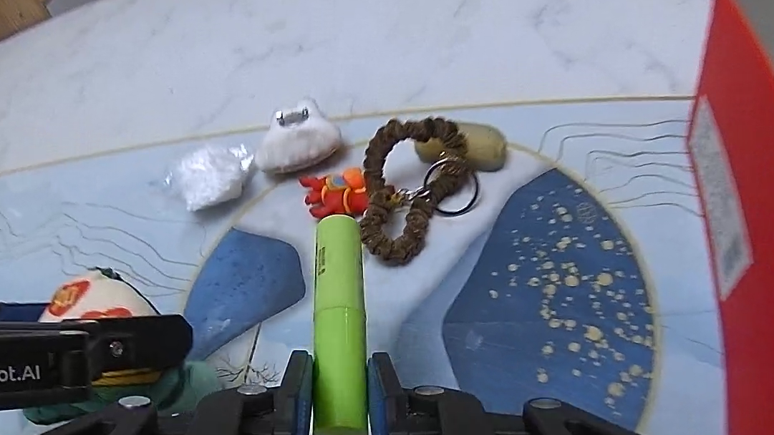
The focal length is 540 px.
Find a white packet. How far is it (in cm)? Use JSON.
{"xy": [207, 179], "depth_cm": 31.6}
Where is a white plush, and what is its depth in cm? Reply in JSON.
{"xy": [297, 142], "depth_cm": 31.3}
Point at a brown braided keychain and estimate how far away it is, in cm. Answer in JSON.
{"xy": [407, 196], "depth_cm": 29.2}
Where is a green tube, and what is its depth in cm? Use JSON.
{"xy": [339, 302], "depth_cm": 15.4}
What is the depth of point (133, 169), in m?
0.386
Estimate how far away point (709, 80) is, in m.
0.212
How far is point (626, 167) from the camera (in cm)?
26.8
